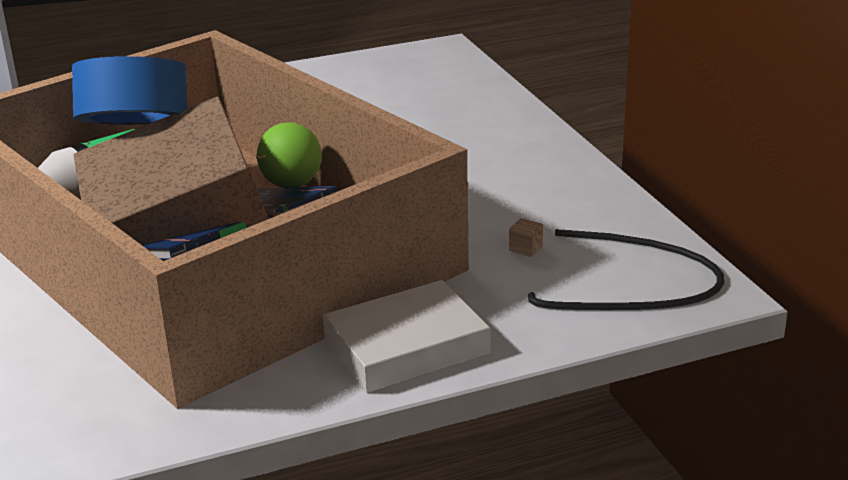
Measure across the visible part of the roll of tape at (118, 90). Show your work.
Physical size ≈ 10.1 cm
Edge pixels: (73, 90), (186, 90)
Apparent size = 186 − 73 = 113 px
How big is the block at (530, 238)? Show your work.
Physical size ≈ 3.1 cm
Edge pixels: (509, 233), (542, 241)
Apparent size = √((542 − 509)² + (241 − 233)²) = 34 px
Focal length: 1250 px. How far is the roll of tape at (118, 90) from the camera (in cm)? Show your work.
Distance = focal length × physical size ÷ apparent size = 1250 × 10.1 ÷ 113 = 111.7 cm
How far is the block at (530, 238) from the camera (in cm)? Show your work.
Distance = focal length × physical size ÷ apparent size = 1250 × 3.1 ÷ 34 = 114.0 cm
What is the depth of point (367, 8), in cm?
370.4
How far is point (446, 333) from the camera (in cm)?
99.0
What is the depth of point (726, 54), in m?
1.53
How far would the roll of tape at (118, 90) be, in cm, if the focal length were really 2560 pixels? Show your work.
Distance = focal length × physical size ÷ apparent size = 2560 × 10.1 ÷ 113 = 228.8 cm
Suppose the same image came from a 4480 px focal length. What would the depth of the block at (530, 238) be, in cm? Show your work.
Distance = focal length × physical size ÷ apparent size = 4480 × 3.1 ÷ 34 = 408.5 cm
